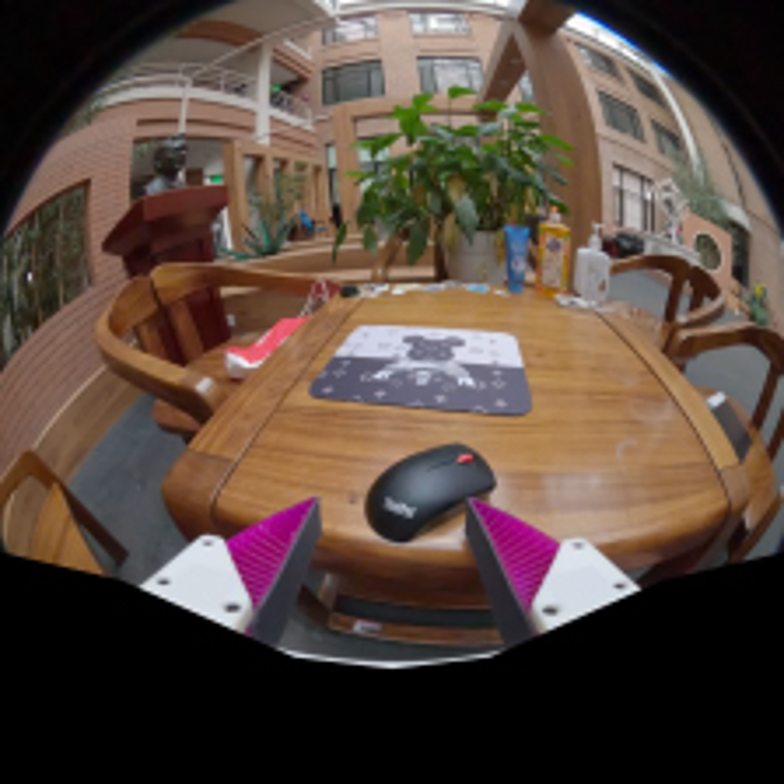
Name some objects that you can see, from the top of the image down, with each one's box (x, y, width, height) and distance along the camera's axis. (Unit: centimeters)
1. yellow bottle: [536, 206, 34, 92]; 55.3 cm
2. blue tube: [504, 224, 24, 70]; 58.8 cm
3. white pump bottle: [574, 224, 38, 80]; 56.6 cm
4. wooden chair: [94, 262, 228, 179]; 41.3 cm
5. gray mouse pad: [312, 326, 220, 90]; 38.9 cm
6. black computer mouse: [364, 444, 133, 98]; 19.6 cm

